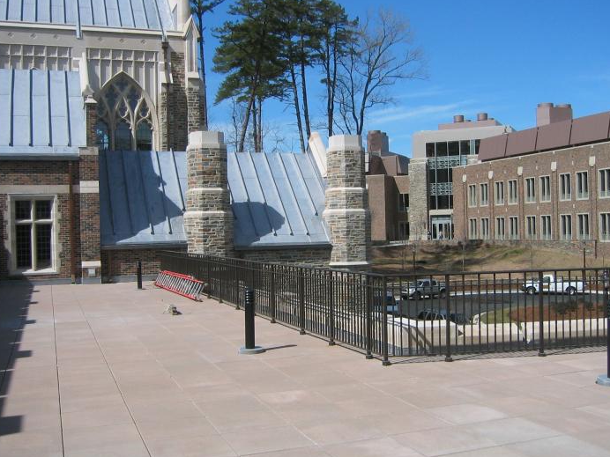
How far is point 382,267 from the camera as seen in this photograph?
53905mm

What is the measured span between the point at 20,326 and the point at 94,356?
383cm

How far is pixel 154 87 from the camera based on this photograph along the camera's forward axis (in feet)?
101

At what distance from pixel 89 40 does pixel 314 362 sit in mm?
24138

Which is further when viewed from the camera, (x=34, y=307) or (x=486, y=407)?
(x=34, y=307)

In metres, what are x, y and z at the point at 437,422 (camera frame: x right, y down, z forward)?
(1.24, 1.82, 6.60)

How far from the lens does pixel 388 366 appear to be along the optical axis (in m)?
9.17

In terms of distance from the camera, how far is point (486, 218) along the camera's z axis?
208 ft

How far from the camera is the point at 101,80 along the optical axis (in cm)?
2980

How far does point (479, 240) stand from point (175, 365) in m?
55.4

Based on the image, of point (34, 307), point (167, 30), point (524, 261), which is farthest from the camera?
point (524, 261)

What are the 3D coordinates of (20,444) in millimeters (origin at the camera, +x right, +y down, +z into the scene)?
(-2487, 1889, 6127)

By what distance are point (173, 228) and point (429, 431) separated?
18882 millimetres

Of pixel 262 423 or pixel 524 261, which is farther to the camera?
pixel 524 261

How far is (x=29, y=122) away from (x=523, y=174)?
43498 millimetres

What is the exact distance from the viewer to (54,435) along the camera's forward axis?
6372 millimetres

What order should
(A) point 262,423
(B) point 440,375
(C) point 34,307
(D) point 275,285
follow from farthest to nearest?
1. (C) point 34,307
2. (D) point 275,285
3. (B) point 440,375
4. (A) point 262,423

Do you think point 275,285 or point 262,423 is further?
point 275,285

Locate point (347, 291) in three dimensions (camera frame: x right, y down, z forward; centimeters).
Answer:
(64, 95, 1054)

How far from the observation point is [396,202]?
259 feet

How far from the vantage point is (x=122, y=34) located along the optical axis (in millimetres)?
30251

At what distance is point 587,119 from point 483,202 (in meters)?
13.0

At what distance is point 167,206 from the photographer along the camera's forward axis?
2504cm
